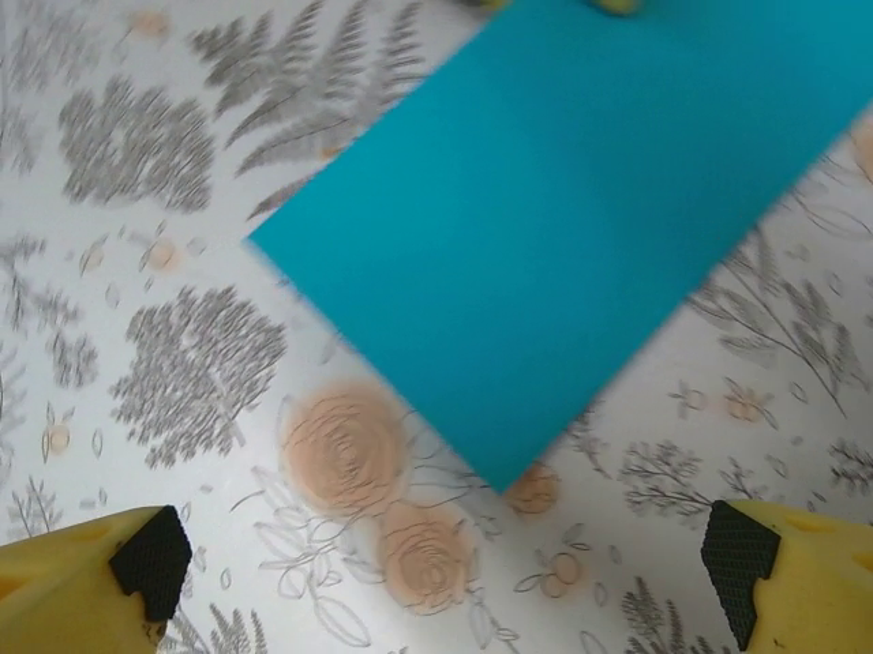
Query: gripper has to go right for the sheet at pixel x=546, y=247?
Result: Yes
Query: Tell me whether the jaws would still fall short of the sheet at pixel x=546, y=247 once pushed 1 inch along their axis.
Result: Yes
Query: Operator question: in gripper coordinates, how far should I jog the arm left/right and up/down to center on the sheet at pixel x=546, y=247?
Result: Right: 3.0 cm and up: 2.7 cm
